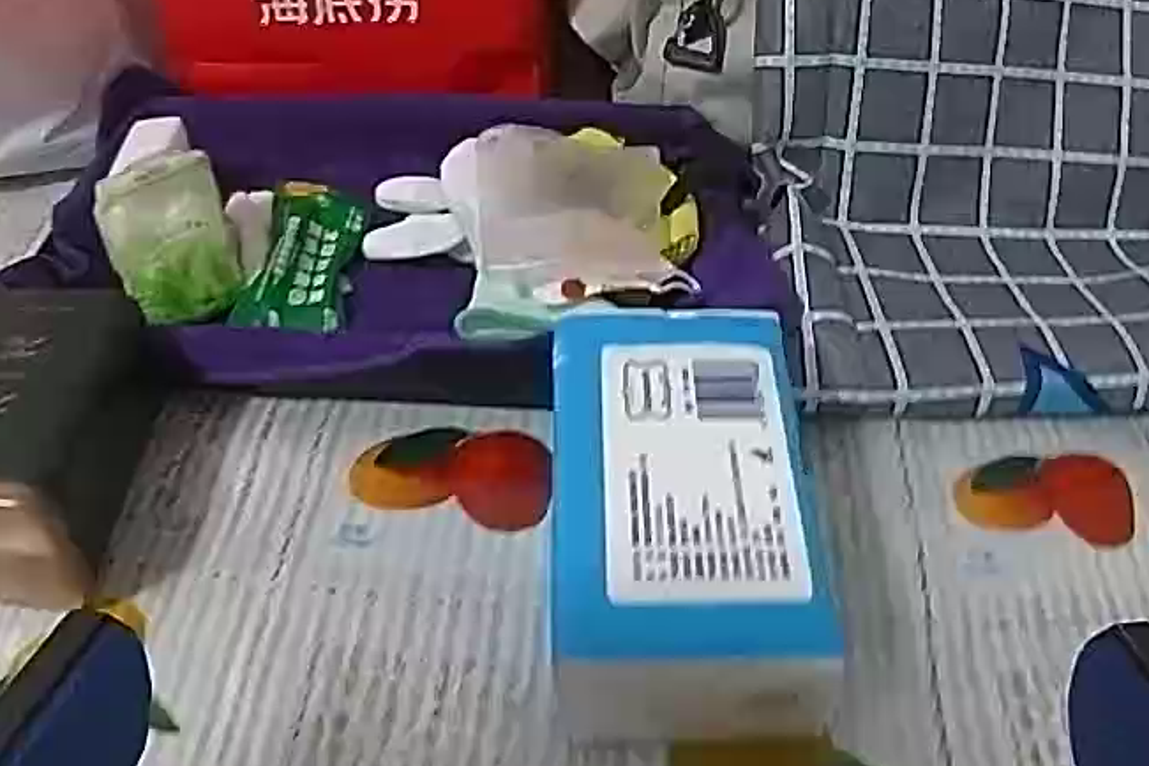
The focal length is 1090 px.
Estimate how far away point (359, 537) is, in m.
0.410
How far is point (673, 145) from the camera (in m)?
0.553
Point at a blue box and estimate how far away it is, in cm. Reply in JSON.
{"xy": [698, 509], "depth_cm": 35.1}
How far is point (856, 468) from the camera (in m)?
0.440
